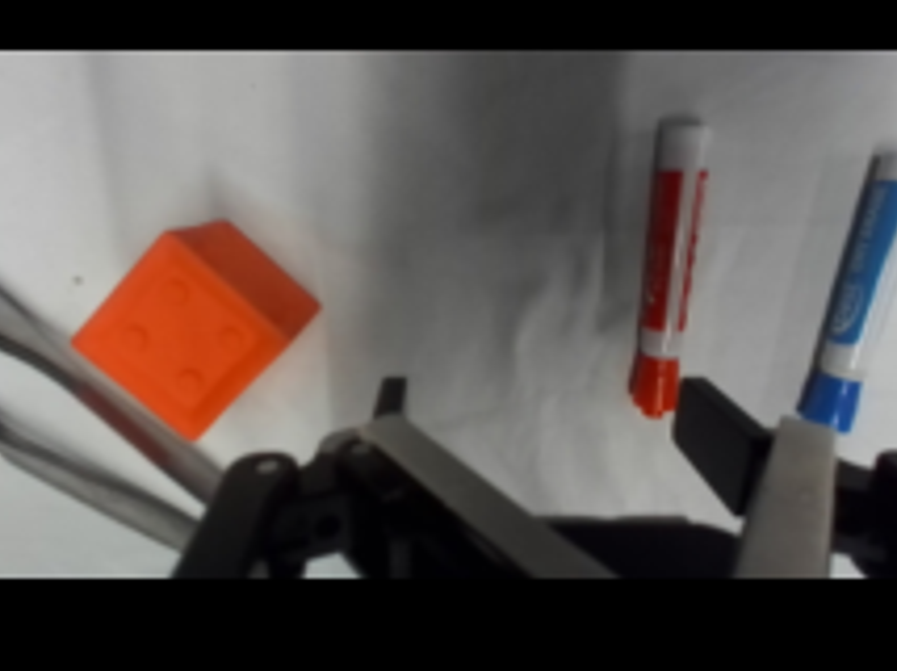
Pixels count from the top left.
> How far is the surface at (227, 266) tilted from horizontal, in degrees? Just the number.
88
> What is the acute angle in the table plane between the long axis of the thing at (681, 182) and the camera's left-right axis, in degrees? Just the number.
89
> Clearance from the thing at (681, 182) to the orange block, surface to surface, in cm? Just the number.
14.3
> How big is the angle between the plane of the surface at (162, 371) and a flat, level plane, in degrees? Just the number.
1
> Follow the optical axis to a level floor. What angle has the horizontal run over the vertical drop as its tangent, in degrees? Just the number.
16
